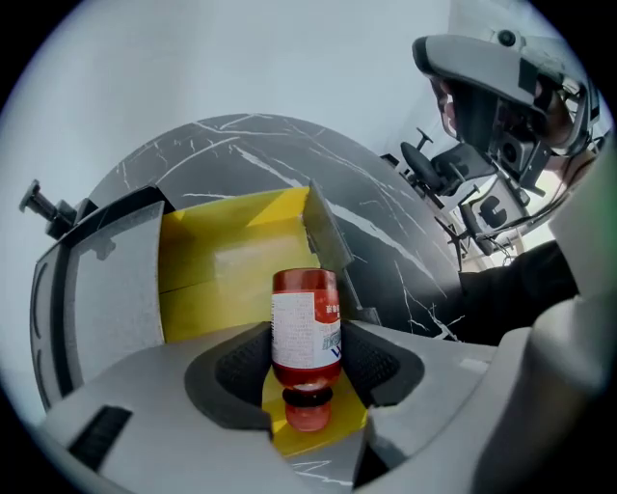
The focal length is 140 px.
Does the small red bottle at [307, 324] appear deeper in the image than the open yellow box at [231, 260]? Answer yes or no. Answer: No.
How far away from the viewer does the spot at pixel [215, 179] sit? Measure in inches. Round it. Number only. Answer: 7
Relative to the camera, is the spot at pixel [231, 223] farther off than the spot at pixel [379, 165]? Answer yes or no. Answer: No.
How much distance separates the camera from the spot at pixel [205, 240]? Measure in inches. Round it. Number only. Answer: 5
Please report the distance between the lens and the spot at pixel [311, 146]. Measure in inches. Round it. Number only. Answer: 10
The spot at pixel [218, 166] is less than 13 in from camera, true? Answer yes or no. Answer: Yes.
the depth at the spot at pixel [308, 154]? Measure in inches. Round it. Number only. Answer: 9
